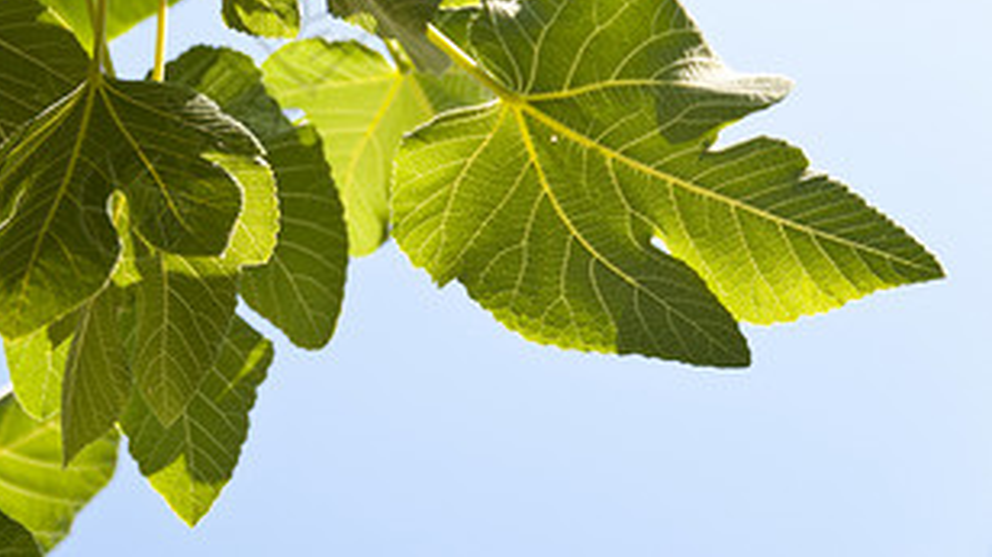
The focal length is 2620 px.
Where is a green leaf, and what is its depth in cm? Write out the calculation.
Pixel: (626, 188)
Edges: (439, 117), (929, 278)
Size in pixels = sqrt((929 - 439)**2 + (278 - 117)**2) = 516 px
Physical size ~ 17.7 cm
Distance from the camera = focal length * physical size / size in pixels = 2620 * 17.7 / 516 = 89.9 cm
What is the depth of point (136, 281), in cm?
85.9
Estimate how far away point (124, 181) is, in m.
0.817
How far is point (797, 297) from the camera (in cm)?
88.6
